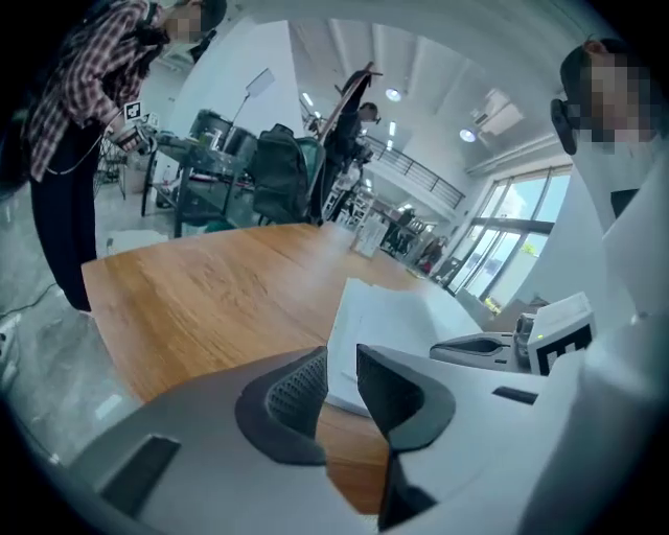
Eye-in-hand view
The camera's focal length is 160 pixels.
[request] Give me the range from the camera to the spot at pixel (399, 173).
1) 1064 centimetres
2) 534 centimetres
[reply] 2
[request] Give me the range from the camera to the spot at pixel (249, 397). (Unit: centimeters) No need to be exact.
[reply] 5 centimetres
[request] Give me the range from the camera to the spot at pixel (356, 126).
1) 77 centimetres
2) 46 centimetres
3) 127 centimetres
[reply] 3
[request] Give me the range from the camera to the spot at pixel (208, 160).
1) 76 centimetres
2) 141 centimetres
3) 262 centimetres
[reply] 1
